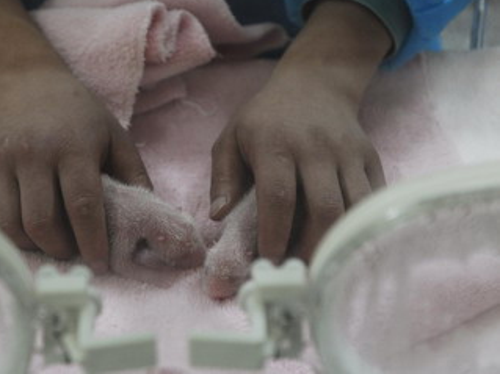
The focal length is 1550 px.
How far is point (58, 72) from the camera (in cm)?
97.5
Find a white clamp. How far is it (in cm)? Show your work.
Pixel: (79, 326)
Endpoints: (35, 282), (143, 368)
Size in pixels = sqrt((143 - 35)^2 + (368 - 282)^2) = 138 px
True size: about 6.5 cm
Distance = focal length * true size / size in pixels = 1550 * 6.5 / 138 = 73.0 cm
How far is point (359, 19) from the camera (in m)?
1.004
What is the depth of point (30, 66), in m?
0.979
